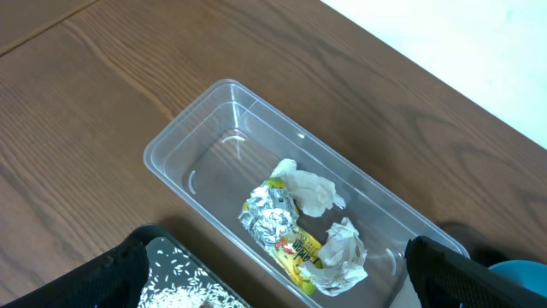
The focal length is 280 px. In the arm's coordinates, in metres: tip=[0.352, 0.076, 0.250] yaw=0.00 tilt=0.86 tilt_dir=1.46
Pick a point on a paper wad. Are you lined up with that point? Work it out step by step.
Paper wad: at (343, 253)
Going straight down, the gripper lands at: (246, 265)
Gap right in the picture ≈ 0.108 m
Gap up in the picture ≈ 0.013 m
Picture right, in the arm's axes = (cos(yaw), sin(yaw)) = (cos(0.00), sin(0.00)) = (1.000, 0.000)
Picture up, in the arm's axes = (-sin(yaw), cos(yaw)) = (0.000, 1.000)
Move = gap right * picture right + gap up * picture up = 0.108 * (1.000, 0.000) + 0.013 * (0.000, 1.000) = (0.108, 0.013) m
New position = tip + move = (0.352, 0.076) + (0.108, 0.013) = (0.460, 0.089) m
Distance to move = sqrt(0.108^2 + 0.013^2) = 0.109 m
Lined up (within 0.02 m)? 0.109 >= 0.02, so no
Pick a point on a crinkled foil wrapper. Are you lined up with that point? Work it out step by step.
Crinkled foil wrapper: at (268, 217)
Going straight down, the gripper lands at: (246, 265)
Gap right in the picture ≈ 0.021 m
Gap up in the picture ≈ 0.050 m
Picture right, in the arm's axes = (cos(yaw), sin(yaw)) = (cos(0.00), sin(0.00)) = (1.000, 0.000)
Picture up, in the arm's axes = (-sin(yaw), cos(yaw)) = (0.000, 1.000)
Move = gap right * picture right + gap up * picture up = 0.021 * (1.000, 0.000) + 0.050 * (0.000, 1.000) = (0.021, 0.050) m
New position = tip + move = (0.352, 0.076) + (0.021, 0.050) = (0.373, 0.126) m
Distance to move = sqrt(0.021^2 + 0.050^2) = 0.054 m
Lined up (within 0.02 m)? 0.054 >= 0.02, so no
